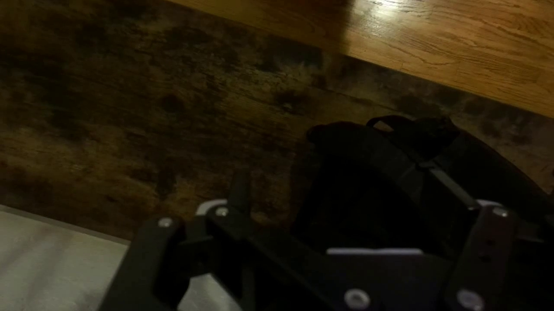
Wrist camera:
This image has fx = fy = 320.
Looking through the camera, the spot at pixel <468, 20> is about 44.2 inches away.
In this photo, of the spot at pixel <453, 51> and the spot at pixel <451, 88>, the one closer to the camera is the spot at pixel <451, 88>.
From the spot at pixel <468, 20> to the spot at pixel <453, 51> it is 4.5 inches.
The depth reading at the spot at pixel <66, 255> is 17.8 inches.
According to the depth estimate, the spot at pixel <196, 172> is 18.2 inches from the camera.
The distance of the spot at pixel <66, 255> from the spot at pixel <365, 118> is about 18.3 inches.
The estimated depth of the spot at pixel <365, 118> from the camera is 17.2 inches.
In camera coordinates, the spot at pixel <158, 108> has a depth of 17.5 inches.
